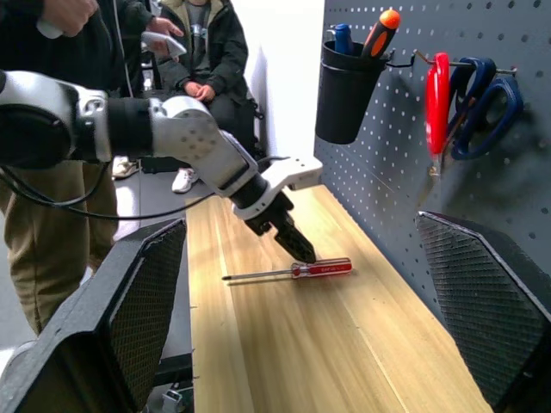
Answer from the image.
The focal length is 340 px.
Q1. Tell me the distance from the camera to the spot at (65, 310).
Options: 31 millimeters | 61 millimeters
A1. 61 millimeters

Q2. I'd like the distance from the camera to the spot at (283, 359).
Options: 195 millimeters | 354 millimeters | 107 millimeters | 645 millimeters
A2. 354 millimeters

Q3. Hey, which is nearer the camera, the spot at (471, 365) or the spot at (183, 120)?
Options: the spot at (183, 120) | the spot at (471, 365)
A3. the spot at (471, 365)

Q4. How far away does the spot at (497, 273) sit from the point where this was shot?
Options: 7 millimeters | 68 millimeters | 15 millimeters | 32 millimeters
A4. 68 millimeters

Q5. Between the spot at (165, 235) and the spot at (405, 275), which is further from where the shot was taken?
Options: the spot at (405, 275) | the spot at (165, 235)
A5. the spot at (405, 275)

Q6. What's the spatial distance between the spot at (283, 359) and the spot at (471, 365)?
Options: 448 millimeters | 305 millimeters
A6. 305 millimeters

